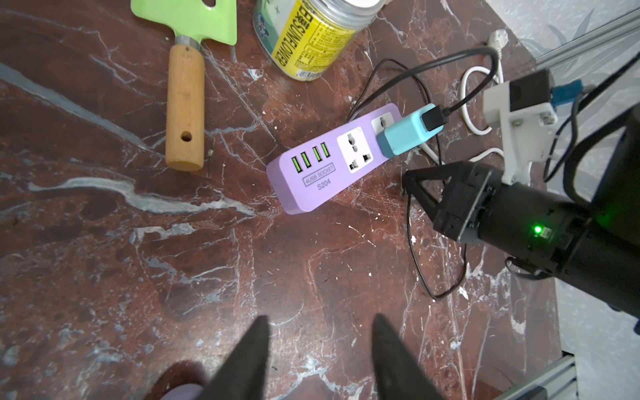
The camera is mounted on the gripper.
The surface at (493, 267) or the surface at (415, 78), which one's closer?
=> The surface at (415, 78)
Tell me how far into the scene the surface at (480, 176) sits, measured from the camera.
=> 18 centimeters
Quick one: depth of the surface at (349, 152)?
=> 21 centimeters
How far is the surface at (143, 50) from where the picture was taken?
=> 16 centimeters
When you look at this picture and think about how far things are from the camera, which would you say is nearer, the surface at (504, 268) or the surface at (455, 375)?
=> The surface at (455, 375)
